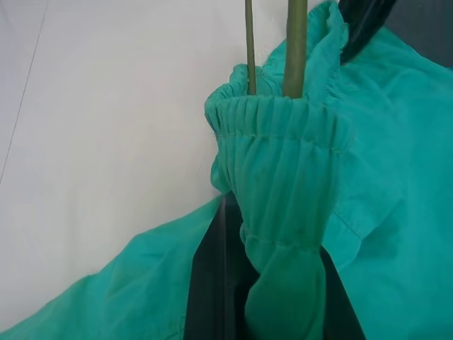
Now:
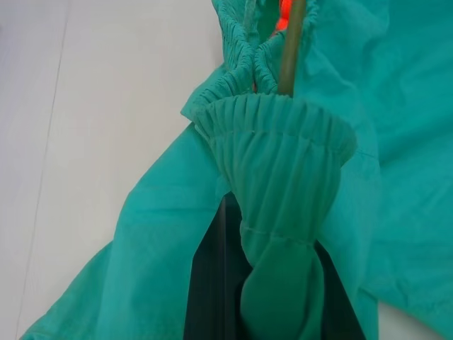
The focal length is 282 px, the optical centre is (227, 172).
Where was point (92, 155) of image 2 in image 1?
[59, 170]
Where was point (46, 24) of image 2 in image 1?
[13, 45]
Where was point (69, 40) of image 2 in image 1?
[39, 61]
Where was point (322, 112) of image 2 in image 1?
on the gripper
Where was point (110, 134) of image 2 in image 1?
[80, 150]
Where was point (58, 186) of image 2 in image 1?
[19, 200]
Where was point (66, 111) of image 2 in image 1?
[32, 128]
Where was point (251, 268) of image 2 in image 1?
on the gripper
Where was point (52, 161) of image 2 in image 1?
[14, 175]
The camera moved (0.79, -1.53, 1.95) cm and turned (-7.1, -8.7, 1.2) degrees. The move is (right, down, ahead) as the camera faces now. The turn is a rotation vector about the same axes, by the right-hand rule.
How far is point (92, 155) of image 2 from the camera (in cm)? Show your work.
Match in image 1: (59, 170)
Lens distortion: small
Without the rotation = (59, 170) rotated by (7.1, 8.7, -1.2) degrees = (111, 139)
Parallax in x = 111 - 92 = 19 px
Pixels from centre = 111 - 227 = -116 px
Depth = (focal length · move right - pixels from centre · move ahead) / parallax = (282 · 0.79 - (-116) · 1.95) / 19 = (222.78 - (-226.2)) / 19 = 448.98 / 19 = 23.6 cm
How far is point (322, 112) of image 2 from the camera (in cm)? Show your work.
Match in image 1: it moves with the camera, so can't triangulate
Depth by eye ≈ 5.8 cm
